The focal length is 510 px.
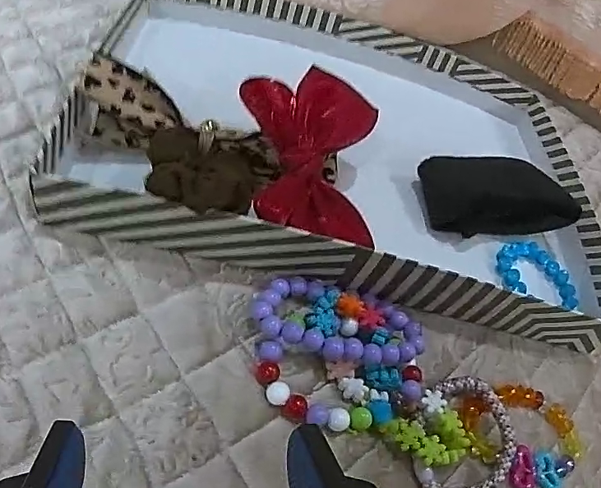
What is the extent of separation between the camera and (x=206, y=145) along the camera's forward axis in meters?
0.256

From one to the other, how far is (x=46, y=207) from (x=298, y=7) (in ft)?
0.815

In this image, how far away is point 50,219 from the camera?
0.707 ft

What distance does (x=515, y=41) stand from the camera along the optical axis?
1.489 ft

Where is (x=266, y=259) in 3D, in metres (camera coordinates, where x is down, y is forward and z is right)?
(0.007, 0.230, -0.015)

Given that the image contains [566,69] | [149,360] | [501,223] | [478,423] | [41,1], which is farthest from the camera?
[566,69]

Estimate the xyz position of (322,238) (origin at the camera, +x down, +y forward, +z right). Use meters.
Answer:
(-0.002, 0.215, 0.009)

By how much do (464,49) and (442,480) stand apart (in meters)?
0.424

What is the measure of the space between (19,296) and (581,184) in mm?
363

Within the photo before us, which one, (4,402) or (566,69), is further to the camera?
(566,69)

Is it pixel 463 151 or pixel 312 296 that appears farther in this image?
pixel 463 151

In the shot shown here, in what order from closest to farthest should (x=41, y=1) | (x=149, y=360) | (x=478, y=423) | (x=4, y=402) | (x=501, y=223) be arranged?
(x=4, y=402) < (x=149, y=360) < (x=478, y=423) < (x=501, y=223) < (x=41, y=1)

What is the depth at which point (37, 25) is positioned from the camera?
33.2 centimetres

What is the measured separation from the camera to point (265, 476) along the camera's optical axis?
0.588 feet

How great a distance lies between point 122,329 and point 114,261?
1.46 inches

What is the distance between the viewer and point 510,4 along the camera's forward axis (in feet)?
1.358

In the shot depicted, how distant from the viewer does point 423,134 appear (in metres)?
0.355

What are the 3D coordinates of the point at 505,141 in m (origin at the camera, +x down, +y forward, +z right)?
(-0.087, 0.393, 0.172)

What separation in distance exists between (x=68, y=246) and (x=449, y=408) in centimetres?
18.8

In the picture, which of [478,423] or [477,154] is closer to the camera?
[478,423]

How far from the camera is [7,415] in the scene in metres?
0.160

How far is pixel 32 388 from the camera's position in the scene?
0.170 meters

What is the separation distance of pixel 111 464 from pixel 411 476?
0.408 ft
